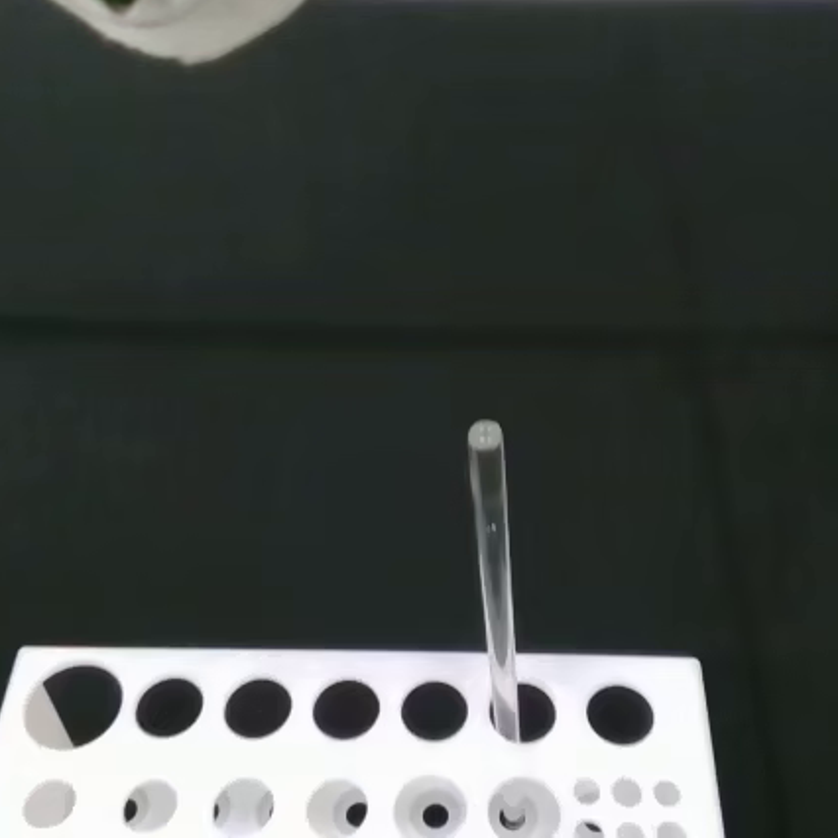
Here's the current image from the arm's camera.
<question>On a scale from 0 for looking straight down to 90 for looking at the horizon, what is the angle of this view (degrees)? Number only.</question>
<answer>40</answer>
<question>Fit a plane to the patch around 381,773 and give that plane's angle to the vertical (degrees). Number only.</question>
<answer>89</answer>
